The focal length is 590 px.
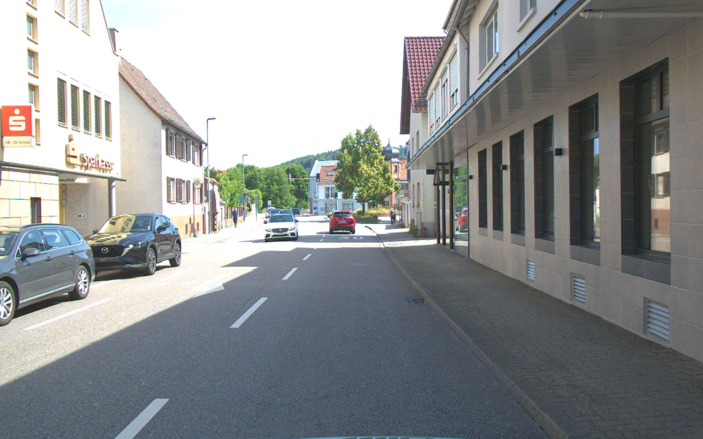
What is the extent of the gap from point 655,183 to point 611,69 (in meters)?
1.76

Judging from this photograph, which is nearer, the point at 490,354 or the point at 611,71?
the point at 490,354

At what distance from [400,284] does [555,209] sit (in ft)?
14.3

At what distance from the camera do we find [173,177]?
1366 inches

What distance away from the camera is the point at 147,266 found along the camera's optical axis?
1589cm

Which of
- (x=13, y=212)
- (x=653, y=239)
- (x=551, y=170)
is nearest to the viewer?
(x=653, y=239)

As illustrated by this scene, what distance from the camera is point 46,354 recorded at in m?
6.53

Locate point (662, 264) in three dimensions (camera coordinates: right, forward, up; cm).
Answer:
(324, 617, -44)

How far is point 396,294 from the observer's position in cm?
1139

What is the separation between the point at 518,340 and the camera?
6.72m

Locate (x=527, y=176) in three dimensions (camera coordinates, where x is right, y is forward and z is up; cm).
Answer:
(337, 1135, 78)

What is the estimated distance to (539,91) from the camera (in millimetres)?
8834

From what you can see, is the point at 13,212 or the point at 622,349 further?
the point at 13,212

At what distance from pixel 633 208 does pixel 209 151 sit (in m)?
39.8

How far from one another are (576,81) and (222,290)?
7.60 meters

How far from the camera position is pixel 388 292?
38.7ft

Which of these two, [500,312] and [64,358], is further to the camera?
[500,312]

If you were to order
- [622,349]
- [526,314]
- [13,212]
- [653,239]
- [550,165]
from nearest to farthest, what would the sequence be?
[622,349], [653,239], [526,314], [550,165], [13,212]

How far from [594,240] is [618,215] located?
0.95m

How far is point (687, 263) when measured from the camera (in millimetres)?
5663

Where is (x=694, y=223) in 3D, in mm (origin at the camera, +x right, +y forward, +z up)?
(3227, 5563, -34)

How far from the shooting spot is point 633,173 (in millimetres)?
7464

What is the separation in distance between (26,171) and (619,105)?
651 inches
